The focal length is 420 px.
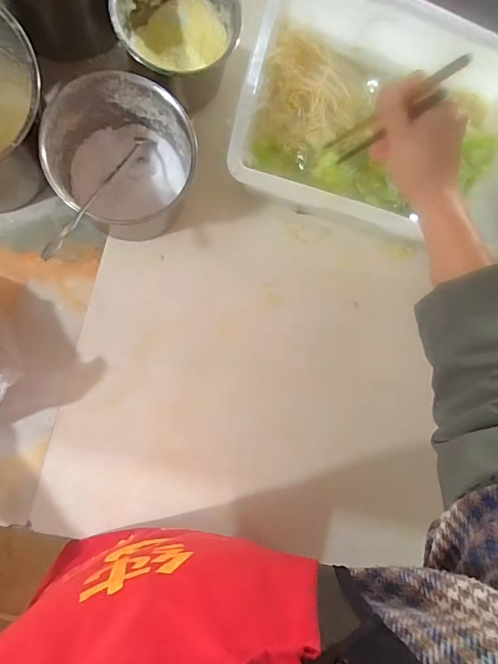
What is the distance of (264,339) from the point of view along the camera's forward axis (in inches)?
23.45

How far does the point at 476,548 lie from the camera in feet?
0.842

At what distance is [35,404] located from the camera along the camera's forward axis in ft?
1.731

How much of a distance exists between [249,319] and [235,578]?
0.368 m

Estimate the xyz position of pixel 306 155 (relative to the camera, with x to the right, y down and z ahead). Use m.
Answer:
(0.074, -0.227, 0.559)

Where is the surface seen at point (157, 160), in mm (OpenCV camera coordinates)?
(-120, -223, 565)

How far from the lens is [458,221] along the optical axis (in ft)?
1.284

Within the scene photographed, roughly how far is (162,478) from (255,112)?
1.621 feet

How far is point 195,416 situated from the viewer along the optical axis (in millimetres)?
566

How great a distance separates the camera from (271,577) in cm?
27.3

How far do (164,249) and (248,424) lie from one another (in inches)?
10.37

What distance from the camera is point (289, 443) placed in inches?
23.27

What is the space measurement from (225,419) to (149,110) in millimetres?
394

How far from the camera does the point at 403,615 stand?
8.84 inches

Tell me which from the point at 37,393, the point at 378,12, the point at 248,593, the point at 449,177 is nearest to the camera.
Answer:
the point at 248,593

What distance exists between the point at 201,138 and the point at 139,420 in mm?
394

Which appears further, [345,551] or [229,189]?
[229,189]

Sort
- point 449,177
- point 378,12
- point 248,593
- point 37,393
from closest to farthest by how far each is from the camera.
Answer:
point 248,593
point 449,177
point 37,393
point 378,12

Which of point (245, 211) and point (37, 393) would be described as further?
point (245, 211)

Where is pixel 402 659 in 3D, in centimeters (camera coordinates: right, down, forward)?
(7.5, 16.0, 19.4)

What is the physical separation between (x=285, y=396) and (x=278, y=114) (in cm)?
37.9

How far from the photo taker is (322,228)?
0.601 metres
